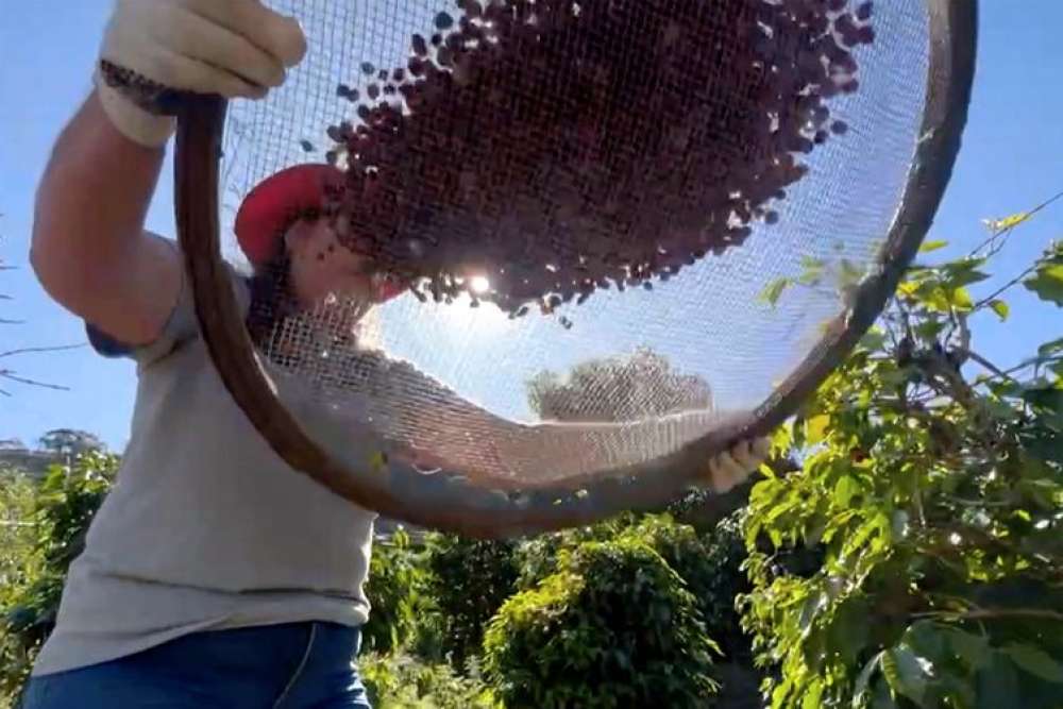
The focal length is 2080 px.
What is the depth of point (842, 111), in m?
2.80
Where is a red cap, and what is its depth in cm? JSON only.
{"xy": [285, 209], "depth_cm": 248.8}
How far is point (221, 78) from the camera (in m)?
2.22
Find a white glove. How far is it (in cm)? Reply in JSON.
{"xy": [737, 463], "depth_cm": 278.2}
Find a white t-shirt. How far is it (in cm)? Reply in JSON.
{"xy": [203, 523], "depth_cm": 299.5}
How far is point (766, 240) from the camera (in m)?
2.84
